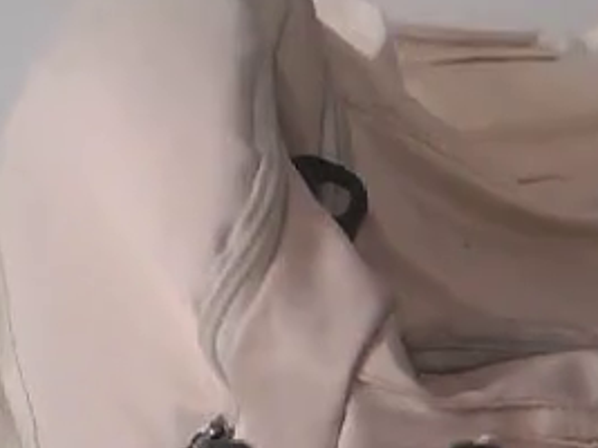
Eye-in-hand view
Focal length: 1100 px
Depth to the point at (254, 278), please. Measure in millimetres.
304 mm

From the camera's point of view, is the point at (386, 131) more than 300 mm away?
yes

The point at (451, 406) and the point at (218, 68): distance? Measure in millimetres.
131 mm

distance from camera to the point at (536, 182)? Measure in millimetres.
533 mm

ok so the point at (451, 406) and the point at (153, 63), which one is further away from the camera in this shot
the point at (153, 63)

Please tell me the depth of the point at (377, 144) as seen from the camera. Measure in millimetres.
463 mm

